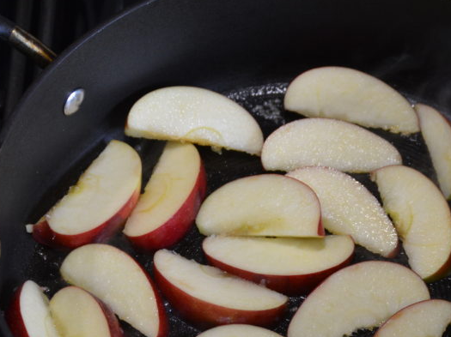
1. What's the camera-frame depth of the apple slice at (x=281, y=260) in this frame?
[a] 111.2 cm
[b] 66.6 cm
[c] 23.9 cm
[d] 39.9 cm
[b]
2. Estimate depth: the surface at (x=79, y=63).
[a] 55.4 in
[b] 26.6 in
[b]
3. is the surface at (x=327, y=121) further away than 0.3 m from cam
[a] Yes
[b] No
[a]
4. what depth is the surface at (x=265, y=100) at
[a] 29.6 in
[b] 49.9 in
[a]
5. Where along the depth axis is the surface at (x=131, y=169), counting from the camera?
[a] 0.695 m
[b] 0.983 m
[a]
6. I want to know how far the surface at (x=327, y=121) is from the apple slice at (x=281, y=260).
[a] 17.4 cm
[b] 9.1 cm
[b]
